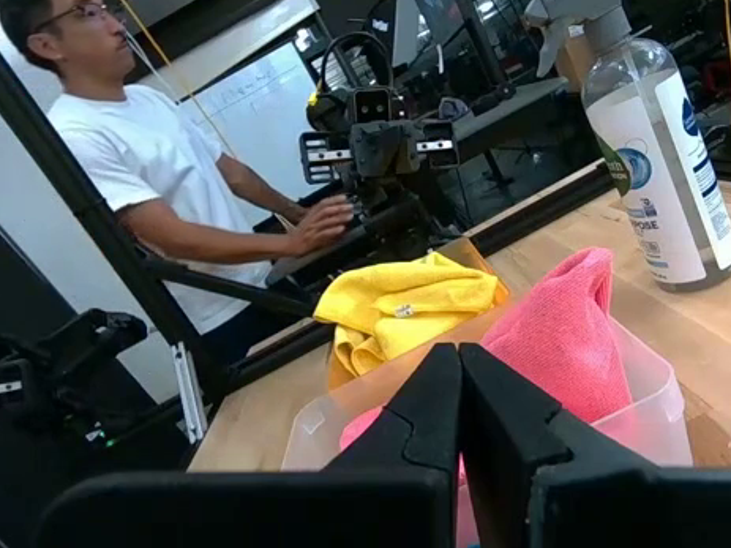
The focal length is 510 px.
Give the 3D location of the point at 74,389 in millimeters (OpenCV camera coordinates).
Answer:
(-453, 181, 839)

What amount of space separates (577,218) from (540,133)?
0.452 m

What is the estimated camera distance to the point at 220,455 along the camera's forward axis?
629 millimetres

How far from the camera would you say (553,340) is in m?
0.301

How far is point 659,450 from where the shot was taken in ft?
0.832

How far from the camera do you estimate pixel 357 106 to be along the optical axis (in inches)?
23.85

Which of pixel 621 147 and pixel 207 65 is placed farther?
pixel 207 65

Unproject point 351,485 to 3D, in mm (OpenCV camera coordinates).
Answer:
(-1, 14, 35)

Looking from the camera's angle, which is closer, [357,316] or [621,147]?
[621,147]

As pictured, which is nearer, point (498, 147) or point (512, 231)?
point (512, 231)

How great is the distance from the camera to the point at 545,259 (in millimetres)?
638

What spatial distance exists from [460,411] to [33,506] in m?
2.864

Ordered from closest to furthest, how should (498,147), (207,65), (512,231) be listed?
1. (512,231)
2. (498,147)
3. (207,65)

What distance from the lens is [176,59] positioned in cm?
364.3

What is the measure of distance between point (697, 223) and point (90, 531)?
452 millimetres

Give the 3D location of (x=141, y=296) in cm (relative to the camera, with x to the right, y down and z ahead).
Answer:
(-32.2, 3.2, 76.9)

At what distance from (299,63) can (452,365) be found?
3.813m

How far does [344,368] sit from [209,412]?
359 millimetres

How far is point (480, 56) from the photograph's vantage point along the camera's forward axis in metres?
1.393

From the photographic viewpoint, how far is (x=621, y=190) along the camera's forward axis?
41.2cm

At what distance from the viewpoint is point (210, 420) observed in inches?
30.48

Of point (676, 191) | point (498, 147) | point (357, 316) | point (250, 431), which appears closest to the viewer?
point (676, 191)

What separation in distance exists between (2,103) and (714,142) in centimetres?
89.6
